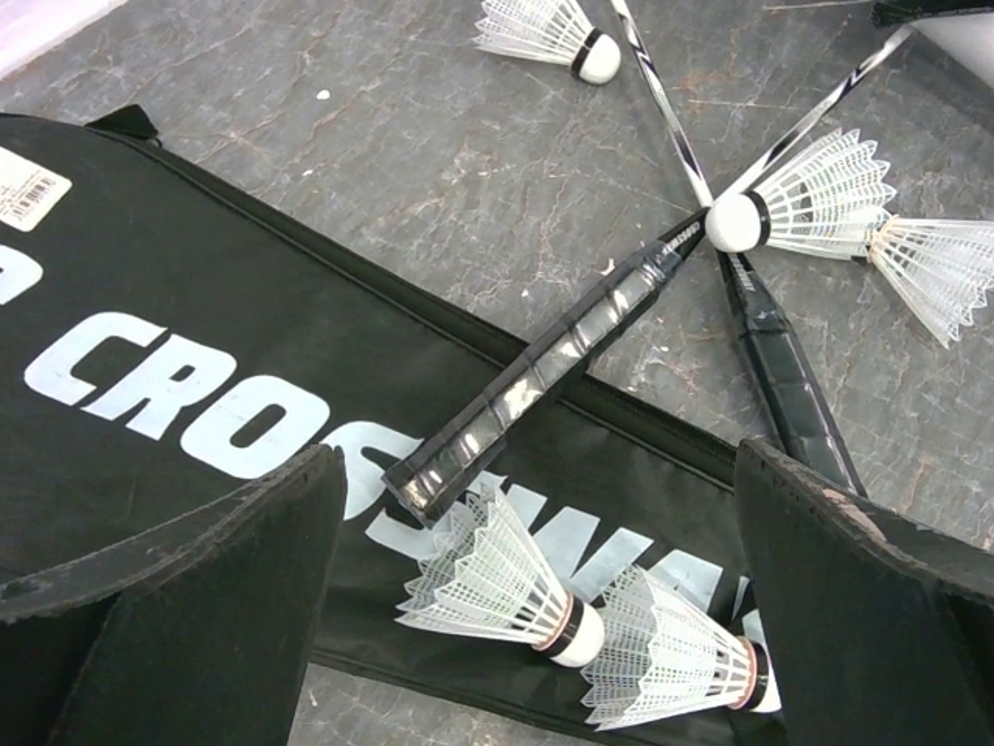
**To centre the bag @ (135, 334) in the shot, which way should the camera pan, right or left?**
left

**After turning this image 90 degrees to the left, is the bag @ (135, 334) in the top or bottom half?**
bottom

